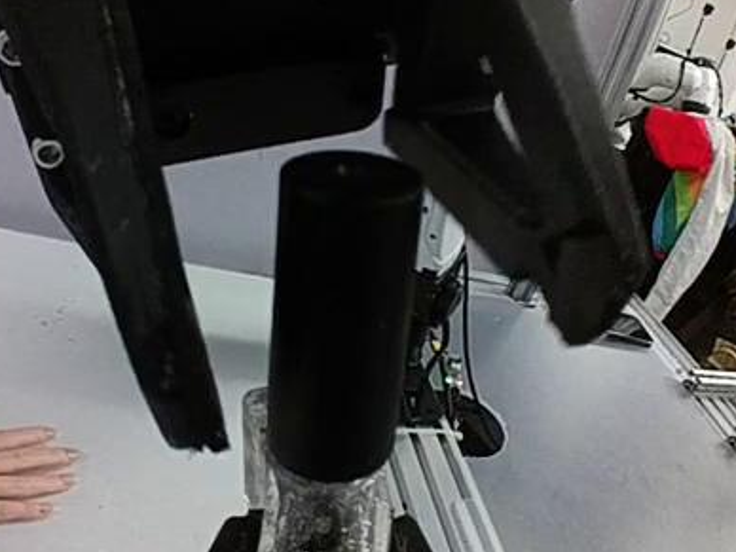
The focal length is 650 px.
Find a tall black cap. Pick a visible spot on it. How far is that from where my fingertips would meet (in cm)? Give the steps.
Where the fingertips would meet: at (327, 536), depth ≈ 9.4 cm
Tall black cap: at (348, 203), depth ≈ 5.9 cm
Ahead = object depth - fingertip depth = 5.9 - 9.4 = -3.5 cm
Right of the fingertips ≈ 0.2 cm
Down from the fingertips ≈ -5.2 cm
Total distance = sqrt(ahead^2 + right^2 + down^2) = sqrt((-3.5)^2 + 0.2^2 + (-5.2)^2) = 6.3 cm
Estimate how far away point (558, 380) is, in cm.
72.8
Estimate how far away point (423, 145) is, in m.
0.11
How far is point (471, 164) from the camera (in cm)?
10.1
